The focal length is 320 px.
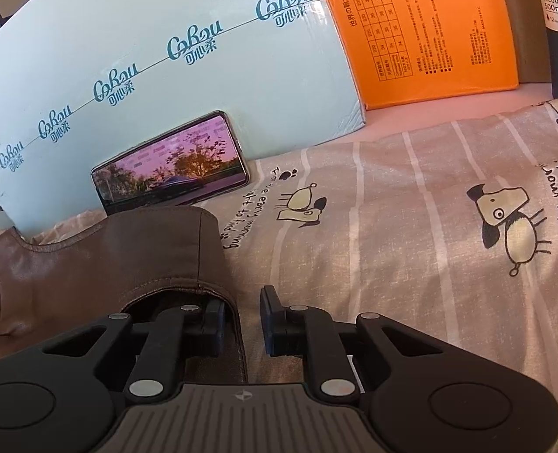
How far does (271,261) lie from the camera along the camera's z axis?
0.184m

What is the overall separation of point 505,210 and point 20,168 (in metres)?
0.455

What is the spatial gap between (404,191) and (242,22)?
0.617 ft

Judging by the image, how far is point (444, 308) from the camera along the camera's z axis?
0.126 metres

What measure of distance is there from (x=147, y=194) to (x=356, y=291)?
0.235 metres

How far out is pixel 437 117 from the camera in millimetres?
270

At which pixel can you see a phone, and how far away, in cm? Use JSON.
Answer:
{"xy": [171, 163], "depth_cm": 29.1}

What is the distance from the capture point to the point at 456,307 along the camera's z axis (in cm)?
12.4

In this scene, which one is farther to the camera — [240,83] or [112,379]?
[240,83]

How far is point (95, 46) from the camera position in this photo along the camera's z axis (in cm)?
23.0

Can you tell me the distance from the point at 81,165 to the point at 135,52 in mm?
140

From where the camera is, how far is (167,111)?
0.275 metres

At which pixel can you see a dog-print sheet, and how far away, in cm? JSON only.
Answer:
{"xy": [405, 231], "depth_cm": 16.1}

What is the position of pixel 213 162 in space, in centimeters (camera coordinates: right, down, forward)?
(-5.9, -5.8, 28.9)

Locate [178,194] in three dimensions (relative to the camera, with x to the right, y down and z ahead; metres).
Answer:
(-0.096, -0.030, 0.300)

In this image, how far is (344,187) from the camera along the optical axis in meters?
0.228

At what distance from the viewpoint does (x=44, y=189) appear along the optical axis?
1.034 ft

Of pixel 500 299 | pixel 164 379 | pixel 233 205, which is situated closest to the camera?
pixel 164 379

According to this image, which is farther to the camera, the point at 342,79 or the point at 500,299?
the point at 342,79

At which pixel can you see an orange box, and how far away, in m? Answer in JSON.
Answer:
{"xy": [418, 13], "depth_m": 0.250}
